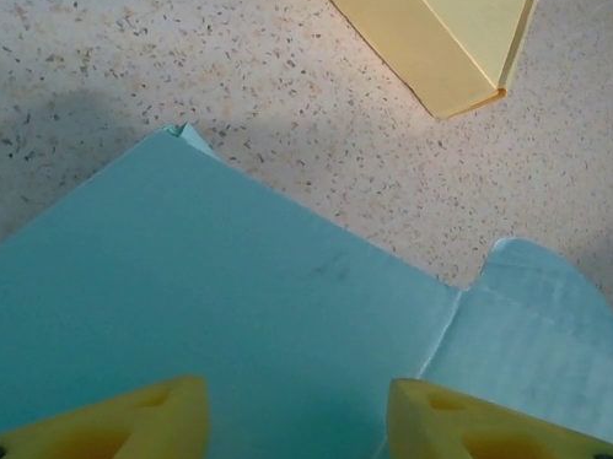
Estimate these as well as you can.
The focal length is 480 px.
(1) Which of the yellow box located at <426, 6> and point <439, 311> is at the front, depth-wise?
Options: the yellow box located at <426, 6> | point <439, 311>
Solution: point <439, 311>
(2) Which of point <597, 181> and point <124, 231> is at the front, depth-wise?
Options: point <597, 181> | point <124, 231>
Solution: point <124, 231>
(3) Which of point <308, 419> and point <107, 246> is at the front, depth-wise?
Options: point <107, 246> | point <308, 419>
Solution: point <308, 419>
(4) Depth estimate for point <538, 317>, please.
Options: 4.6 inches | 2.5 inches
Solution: 4.6 inches
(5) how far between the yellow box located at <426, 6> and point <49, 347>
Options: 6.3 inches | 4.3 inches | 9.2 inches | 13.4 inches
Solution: 9.2 inches
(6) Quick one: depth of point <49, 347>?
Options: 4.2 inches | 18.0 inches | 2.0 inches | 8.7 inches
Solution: 4.2 inches
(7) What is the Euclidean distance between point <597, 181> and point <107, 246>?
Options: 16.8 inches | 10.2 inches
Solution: 16.8 inches
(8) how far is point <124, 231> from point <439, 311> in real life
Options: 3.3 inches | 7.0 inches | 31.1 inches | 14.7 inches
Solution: 3.3 inches
